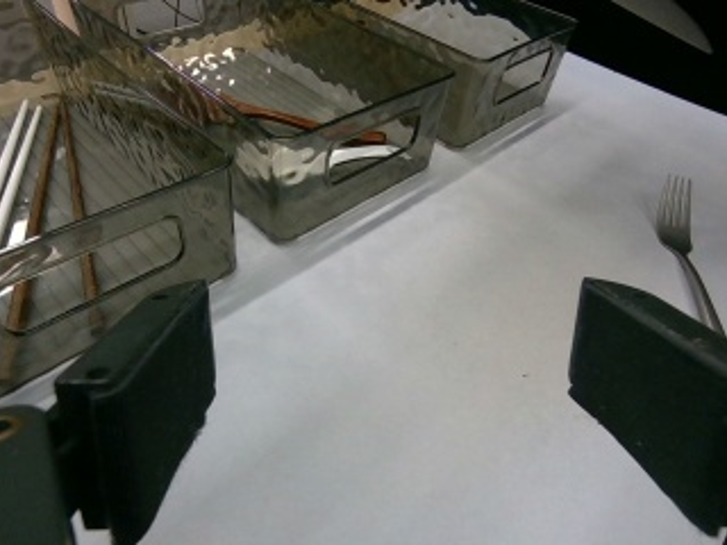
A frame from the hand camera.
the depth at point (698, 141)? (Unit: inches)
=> Roughly 18.6 inches.
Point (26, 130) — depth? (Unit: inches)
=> Approximately 14.0 inches.
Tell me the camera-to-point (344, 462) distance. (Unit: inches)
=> 8.6 inches or so.
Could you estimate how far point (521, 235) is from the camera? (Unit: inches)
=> That's 13.5 inches.
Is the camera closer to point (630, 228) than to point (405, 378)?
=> No
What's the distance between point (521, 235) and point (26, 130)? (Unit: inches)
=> I'd say 14.4 inches.
